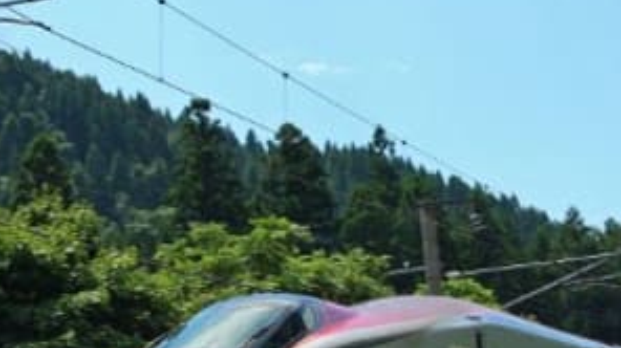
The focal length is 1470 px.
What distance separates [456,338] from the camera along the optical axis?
16233 millimetres

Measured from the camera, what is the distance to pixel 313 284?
43.9 metres

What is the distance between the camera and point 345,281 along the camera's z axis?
45.8m

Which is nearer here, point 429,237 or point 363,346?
point 363,346

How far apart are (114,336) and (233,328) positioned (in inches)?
479

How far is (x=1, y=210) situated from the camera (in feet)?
95.5

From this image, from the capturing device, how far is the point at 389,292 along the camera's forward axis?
52.1 metres

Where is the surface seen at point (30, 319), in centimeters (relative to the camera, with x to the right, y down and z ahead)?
(-489, 255, 2580)

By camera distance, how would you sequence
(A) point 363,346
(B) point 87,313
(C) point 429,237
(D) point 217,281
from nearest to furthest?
1. (A) point 363,346
2. (B) point 87,313
3. (C) point 429,237
4. (D) point 217,281

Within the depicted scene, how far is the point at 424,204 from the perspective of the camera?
111ft

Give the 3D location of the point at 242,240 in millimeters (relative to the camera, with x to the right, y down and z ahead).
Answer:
(-2083, 2025, 45100)

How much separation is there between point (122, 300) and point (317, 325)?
13.5 metres

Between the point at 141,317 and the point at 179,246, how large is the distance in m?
19.6

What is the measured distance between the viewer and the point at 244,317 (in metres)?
15.0

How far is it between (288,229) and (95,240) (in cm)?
1542

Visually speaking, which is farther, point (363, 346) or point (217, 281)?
point (217, 281)

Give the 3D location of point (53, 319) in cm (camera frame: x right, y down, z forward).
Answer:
(-449, 255, 2582)

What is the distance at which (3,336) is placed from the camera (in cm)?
2566

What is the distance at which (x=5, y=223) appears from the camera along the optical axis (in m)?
27.5

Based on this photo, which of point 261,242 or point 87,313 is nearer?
point 87,313

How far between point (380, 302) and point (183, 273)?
2477cm

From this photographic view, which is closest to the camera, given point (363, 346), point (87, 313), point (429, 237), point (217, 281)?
point (363, 346)

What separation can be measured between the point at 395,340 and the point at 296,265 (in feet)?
95.5
